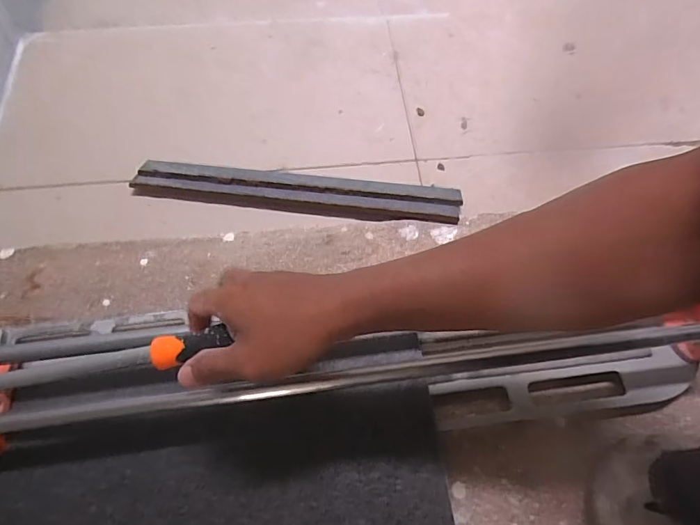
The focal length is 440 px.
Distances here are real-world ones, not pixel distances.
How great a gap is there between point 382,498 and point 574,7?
82.0cm

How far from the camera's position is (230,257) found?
0.508 metres

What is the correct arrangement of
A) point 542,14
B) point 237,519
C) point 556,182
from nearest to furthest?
point 237,519, point 556,182, point 542,14

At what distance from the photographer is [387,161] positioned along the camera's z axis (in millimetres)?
583

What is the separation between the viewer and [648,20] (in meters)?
0.736

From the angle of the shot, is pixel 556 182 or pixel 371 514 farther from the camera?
pixel 556 182

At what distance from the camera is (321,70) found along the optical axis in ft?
2.111

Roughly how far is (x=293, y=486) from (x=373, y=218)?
0.303m

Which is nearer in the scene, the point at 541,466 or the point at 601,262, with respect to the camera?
the point at 601,262

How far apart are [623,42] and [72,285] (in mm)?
852

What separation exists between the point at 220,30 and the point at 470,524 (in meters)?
0.731

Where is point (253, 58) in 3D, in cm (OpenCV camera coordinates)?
(-14.2, -30.0, 64.8)

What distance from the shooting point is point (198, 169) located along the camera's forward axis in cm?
55.2

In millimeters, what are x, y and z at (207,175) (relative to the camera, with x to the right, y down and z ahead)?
(-178, -109, 548)

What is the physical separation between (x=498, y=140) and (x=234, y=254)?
38.3 cm

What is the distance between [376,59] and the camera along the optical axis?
0.664 meters

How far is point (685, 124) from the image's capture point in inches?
24.22

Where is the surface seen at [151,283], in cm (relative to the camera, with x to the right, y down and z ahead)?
(-22.1, 2.4, 49.0)

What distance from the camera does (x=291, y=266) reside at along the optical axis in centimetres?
50.8

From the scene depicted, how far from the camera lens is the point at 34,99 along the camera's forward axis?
0.584 meters

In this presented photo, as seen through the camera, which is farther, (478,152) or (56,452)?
(478,152)

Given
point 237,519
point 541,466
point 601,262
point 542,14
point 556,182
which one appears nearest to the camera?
point 601,262
